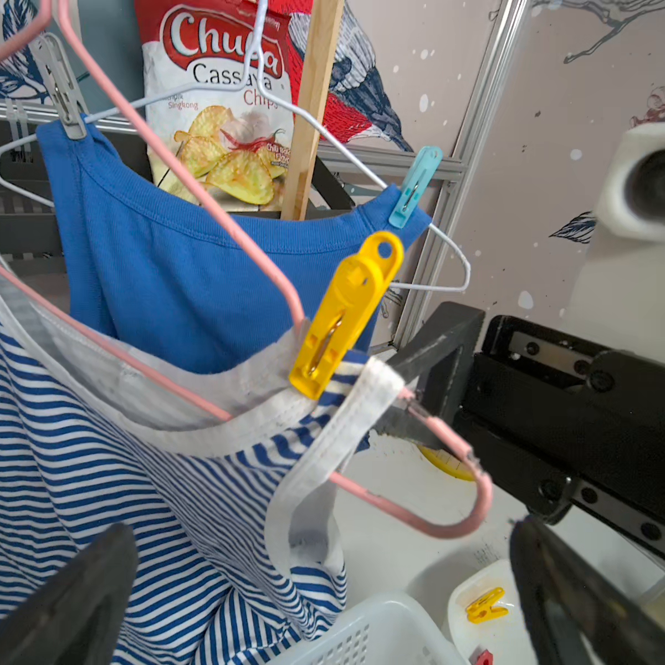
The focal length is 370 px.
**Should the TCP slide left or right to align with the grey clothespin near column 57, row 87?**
Left

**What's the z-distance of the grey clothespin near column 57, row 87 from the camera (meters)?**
0.244 meters

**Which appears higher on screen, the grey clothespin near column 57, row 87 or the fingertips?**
The grey clothespin near column 57, row 87

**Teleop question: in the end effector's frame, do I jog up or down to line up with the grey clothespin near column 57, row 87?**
Up

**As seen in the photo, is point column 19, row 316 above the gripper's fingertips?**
Yes

